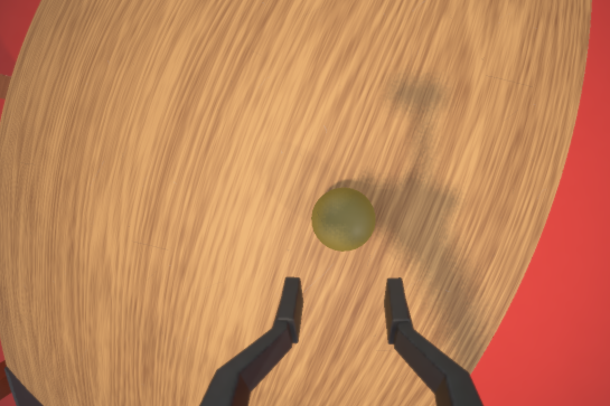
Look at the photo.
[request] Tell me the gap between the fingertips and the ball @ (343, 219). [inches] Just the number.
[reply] 6.0
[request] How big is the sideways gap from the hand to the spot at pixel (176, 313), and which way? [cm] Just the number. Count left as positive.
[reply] +24.1
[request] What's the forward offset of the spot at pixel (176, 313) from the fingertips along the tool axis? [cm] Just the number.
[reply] 14.1
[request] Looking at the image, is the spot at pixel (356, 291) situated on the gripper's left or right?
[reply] right
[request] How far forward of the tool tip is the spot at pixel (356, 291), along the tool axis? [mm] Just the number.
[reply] 157
